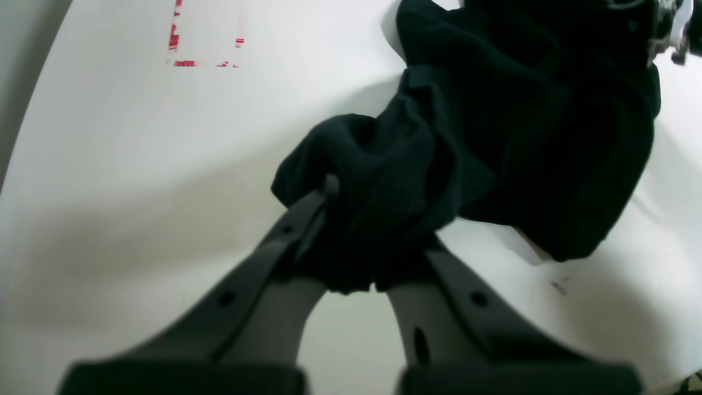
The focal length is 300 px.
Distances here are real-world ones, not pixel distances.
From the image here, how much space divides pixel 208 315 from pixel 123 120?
0.344 meters

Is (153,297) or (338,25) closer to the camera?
(153,297)

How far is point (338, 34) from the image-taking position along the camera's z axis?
1.147 ft

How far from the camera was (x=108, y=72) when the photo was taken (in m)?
0.329

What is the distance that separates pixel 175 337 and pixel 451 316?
0.054m

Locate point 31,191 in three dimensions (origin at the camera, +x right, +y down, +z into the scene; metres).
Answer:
(-0.311, -0.008, 0.279)

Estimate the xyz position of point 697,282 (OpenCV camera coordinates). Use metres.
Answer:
(0.304, 0.073, 0.258)

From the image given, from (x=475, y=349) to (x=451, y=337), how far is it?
0.034ft

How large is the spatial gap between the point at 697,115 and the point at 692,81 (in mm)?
49

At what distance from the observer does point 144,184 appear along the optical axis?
283 millimetres

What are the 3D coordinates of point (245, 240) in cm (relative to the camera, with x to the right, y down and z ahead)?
(-9.8, 3.5, 26.3)

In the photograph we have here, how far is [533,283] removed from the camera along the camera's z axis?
0.840 ft

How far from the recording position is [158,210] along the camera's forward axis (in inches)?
10.76

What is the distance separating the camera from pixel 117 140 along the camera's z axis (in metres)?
0.299

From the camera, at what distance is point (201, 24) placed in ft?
1.166

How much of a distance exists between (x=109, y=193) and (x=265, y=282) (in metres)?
0.300

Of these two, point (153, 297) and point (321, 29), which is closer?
point (153, 297)

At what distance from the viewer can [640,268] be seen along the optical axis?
26.2 cm

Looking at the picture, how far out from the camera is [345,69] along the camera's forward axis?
13.04 inches

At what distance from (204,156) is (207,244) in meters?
0.090

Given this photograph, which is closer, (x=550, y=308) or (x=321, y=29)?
(x=550, y=308)
